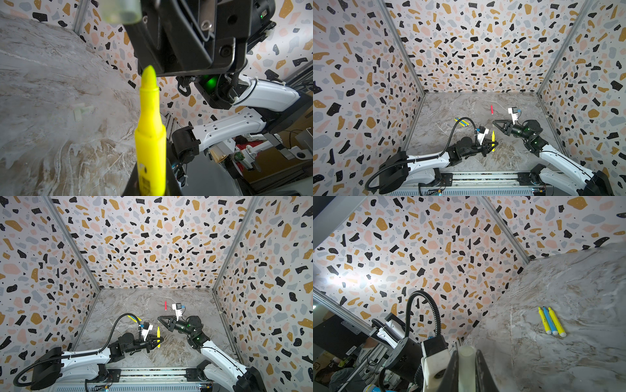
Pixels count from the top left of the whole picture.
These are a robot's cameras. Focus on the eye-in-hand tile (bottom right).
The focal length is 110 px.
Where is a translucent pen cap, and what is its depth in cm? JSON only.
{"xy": [466, 367], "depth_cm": 8.1}
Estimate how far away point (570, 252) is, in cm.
56.0
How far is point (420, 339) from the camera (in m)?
0.740
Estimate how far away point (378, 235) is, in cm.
63.5
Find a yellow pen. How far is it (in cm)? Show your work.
Position in the image: (557, 323)
Endpoints: (548, 307), (564, 337)
Apparent span = sqrt((564 - 548)**2 + (337 - 307)**2) = 34 px
Real span ~ 11.3 cm
Depth = focal length * real span / apparent span = 110 * 11.3 / 34 = 36.6 cm
